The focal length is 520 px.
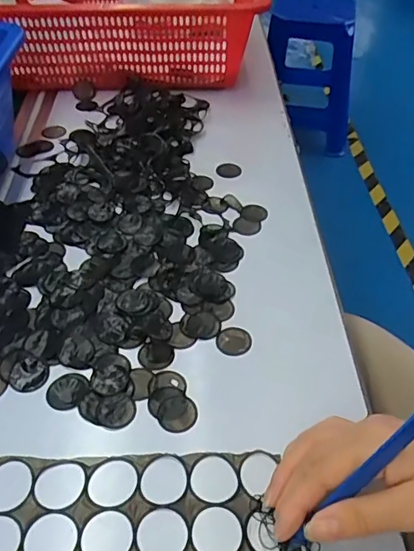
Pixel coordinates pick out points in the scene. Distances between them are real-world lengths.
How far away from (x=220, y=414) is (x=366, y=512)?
126 mm

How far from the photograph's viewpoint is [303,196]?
542 mm

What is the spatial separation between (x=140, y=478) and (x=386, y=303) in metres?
1.154

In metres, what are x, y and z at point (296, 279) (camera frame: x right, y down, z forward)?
(0.080, 0.003, 0.465)

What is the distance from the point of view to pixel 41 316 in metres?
0.429

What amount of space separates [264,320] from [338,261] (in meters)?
1.122

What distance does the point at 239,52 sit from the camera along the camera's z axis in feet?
2.163

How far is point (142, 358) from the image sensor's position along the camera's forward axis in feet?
1.325

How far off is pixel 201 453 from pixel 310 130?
5.543 ft

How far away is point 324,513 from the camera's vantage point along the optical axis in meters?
0.279

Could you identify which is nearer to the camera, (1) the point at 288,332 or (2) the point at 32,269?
(1) the point at 288,332

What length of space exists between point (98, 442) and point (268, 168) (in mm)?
358

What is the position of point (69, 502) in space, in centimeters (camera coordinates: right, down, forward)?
(-8.6, 14.2, 32.7)

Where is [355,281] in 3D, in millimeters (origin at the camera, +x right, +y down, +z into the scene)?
(408, 15, 1419)

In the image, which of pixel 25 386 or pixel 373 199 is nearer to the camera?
pixel 25 386

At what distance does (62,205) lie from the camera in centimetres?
52.9

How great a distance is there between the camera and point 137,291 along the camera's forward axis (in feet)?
1.487

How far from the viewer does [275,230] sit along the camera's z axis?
1.675 ft

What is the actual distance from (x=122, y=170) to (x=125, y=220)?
0.270 feet

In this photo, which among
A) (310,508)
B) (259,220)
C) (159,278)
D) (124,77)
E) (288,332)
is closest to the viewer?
(310,508)

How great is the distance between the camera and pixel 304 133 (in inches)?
72.60

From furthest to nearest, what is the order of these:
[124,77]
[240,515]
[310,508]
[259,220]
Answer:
[124,77] → [259,220] → [240,515] → [310,508]

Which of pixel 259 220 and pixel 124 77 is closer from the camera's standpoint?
pixel 259 220
